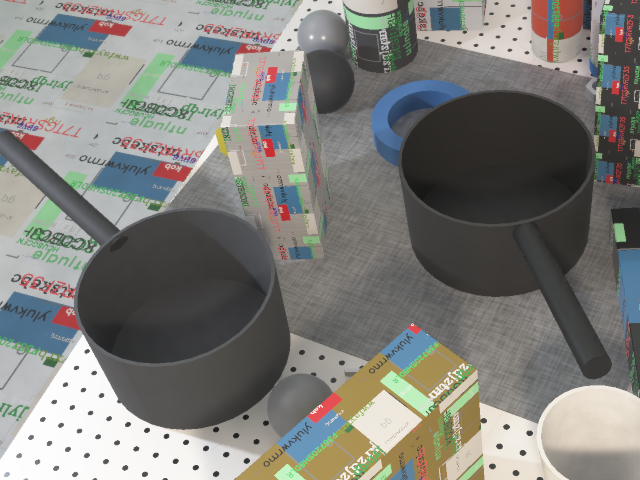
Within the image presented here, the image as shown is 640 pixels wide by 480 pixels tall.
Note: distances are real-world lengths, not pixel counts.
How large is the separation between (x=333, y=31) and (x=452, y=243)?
1.148 feet

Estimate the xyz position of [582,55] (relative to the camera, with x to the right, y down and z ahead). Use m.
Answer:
(0.279, -0.196, 1.198)

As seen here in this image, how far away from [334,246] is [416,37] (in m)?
0.29

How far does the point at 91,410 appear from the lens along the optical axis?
38.55 inches

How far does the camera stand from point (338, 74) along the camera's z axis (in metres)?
1.15

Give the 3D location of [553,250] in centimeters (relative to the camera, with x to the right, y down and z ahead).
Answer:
(20.0, 0.9, 96.5)

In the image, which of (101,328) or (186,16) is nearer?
(101,328)

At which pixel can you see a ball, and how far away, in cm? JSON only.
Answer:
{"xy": [322, 32], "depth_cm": 120.7}

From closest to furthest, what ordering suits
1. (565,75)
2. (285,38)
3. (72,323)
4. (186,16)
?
(565,75) → (285,38) → (72,323) → (186,16)

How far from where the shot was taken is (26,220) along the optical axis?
2293 mm

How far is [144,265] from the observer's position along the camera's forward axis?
3.351 ft

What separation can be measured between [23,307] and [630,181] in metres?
1.39

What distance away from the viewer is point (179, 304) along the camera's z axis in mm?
1039

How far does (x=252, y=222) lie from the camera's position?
3.367ft

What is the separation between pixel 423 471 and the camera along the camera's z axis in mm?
778

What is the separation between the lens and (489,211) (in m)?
1.06

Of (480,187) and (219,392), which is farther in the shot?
(480,187)

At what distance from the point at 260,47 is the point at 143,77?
0.896 ft
